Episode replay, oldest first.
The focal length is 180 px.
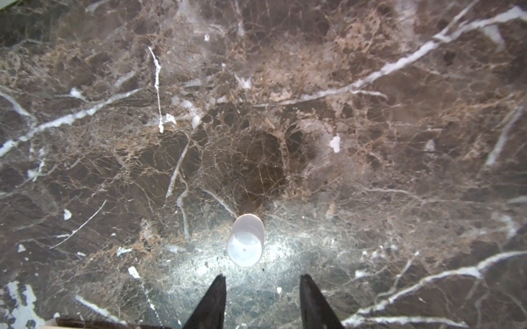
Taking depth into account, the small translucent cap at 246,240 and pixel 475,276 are 18.6 cm apart.
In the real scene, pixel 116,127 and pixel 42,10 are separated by 8.7 cm, point to point.
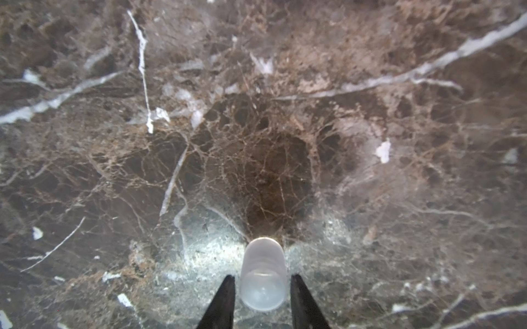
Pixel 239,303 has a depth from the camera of 12.5 cm.
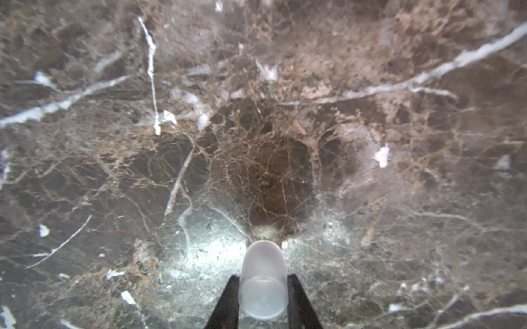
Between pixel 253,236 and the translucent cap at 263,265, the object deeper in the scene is pixel 253,236.
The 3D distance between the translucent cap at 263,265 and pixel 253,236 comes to 2.5 cm.
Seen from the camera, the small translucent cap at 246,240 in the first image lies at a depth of 12.2 cm.
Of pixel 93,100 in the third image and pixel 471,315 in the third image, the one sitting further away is pixel 471,315 in the third image.
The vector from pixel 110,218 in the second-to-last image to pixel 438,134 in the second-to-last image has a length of 19.5 cm.
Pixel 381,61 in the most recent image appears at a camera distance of 9.5 cm.
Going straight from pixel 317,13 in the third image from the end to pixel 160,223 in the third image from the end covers 18.4 cm.
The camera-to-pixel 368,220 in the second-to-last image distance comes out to 11.0 cm.
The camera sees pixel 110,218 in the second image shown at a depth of 11.5 cm.
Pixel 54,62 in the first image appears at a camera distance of 13.3 cm.
